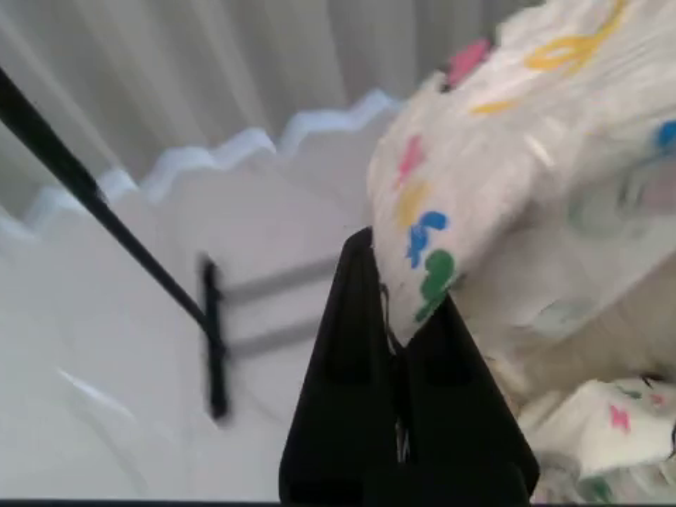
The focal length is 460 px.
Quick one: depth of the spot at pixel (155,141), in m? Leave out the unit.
1.303
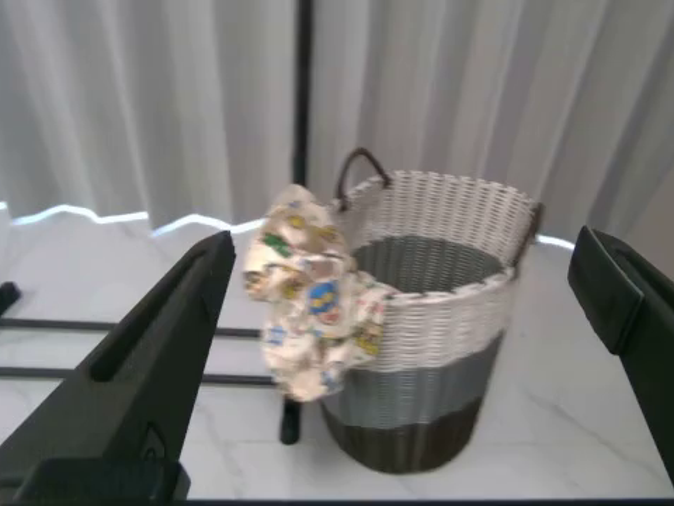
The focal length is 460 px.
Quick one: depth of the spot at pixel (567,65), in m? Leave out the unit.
1.232
